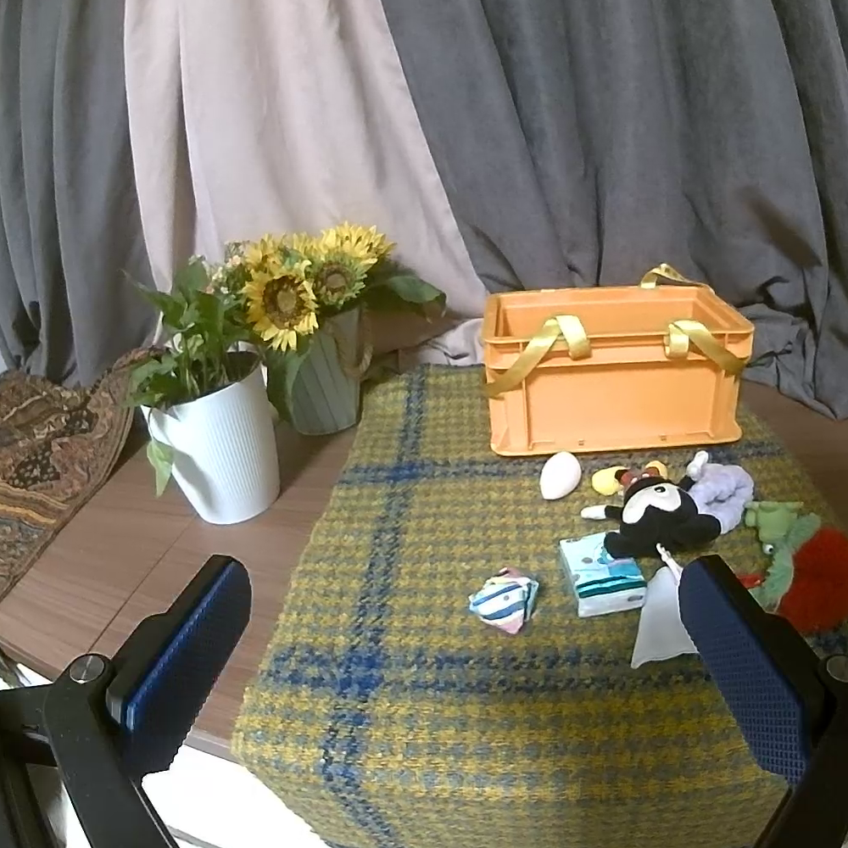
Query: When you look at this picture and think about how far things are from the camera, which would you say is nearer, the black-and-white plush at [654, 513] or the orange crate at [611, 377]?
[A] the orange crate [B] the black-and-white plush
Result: [B] the black-and-white plush
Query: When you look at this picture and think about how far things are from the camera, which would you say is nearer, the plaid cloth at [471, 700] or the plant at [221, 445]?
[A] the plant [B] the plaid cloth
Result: [B] the plaid cloth
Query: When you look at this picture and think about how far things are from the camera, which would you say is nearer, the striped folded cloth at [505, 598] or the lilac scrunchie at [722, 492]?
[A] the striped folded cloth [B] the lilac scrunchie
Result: [A] the striped folded cloth
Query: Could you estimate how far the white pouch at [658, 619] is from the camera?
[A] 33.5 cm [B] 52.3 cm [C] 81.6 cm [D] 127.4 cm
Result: [A] 33.5 cm
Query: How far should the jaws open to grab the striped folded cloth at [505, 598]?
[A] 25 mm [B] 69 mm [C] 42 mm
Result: [C] 42 mm
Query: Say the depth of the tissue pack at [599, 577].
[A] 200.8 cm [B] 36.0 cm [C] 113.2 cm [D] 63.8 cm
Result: [B] 36.0 cm
